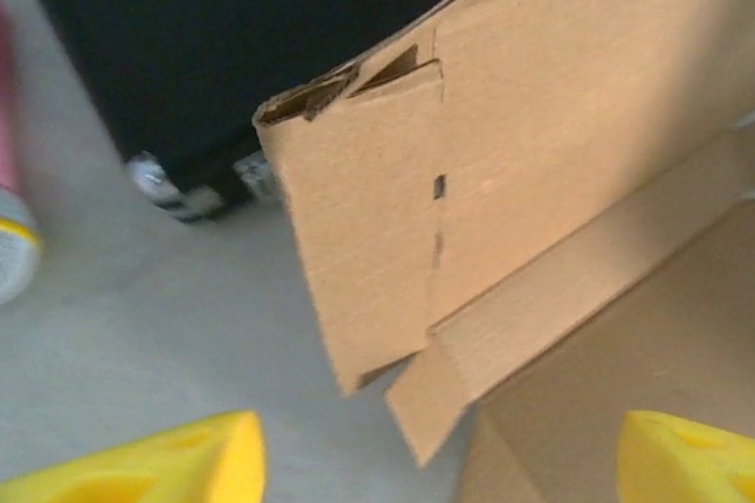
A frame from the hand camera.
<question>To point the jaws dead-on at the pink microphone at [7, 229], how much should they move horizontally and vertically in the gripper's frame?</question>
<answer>left: 194 mm, down: 40 mm</answer>
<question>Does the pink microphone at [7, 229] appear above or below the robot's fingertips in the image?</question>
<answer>above</answer>
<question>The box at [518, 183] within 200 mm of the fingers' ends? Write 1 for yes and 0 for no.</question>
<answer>1</answer>
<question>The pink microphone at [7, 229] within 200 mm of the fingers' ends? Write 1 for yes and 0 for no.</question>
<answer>0</answer>
